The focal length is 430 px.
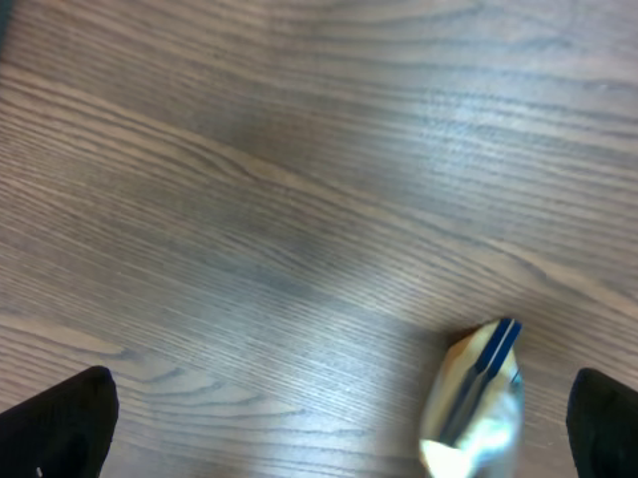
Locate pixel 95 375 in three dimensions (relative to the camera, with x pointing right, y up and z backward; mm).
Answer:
(-46, -28, -91)

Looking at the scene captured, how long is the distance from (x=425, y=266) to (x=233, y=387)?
162mm

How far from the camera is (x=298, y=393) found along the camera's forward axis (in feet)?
1.013

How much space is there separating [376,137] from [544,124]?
98 mm

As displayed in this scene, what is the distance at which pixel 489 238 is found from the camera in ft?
0.874

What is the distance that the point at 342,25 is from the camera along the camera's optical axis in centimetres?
24.2

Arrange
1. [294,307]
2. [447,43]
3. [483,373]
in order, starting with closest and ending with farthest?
[447,43] → [483,373] → [294,307]

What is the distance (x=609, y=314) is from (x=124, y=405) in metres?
0.347

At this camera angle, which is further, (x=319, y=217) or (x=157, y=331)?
(x=157, y=331)

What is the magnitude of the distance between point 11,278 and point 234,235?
0.163 meters

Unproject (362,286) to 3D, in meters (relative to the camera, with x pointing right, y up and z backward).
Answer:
(0.028, -0.031, -0.283)

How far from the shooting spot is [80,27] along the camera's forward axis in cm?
25.6

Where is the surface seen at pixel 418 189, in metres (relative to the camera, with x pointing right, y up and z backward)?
(0.061, 0.030, -0.262)

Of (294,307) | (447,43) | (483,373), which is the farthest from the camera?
(294,307)

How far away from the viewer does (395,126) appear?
254 mm

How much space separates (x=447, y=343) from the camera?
0.945 ft

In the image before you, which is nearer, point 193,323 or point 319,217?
point 319,217

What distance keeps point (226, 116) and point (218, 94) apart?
0.51 inches

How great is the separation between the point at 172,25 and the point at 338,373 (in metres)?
0.244

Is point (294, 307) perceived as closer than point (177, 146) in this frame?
No

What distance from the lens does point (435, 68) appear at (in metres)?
0.243

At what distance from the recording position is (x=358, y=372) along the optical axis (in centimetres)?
30.0

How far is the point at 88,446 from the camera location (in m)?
0.088
